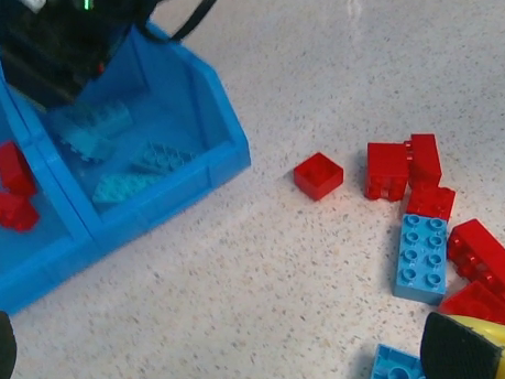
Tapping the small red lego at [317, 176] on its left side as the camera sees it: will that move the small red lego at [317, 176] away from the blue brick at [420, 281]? no
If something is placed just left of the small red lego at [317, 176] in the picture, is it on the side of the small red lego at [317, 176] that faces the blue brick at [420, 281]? no
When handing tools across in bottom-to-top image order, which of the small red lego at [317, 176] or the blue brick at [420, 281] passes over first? the blue brick
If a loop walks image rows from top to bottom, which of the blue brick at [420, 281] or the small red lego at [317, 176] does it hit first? the small red lego
